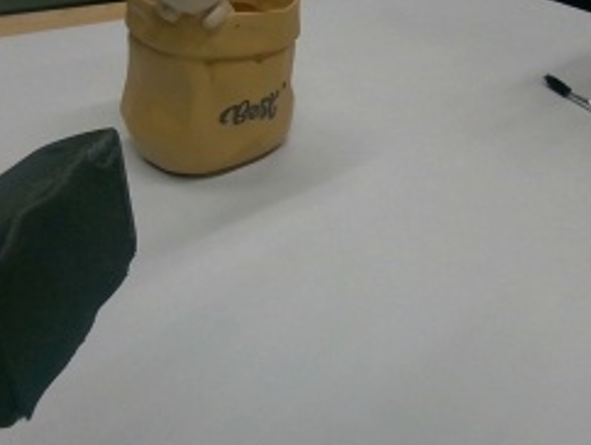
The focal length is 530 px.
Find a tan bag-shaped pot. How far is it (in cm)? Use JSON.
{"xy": [208, 86], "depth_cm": 22.7}
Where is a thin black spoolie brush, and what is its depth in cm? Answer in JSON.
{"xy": [558, 86], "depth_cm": 39.4}
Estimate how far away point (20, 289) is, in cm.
6.3
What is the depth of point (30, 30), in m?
0.415
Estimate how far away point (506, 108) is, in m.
0.363
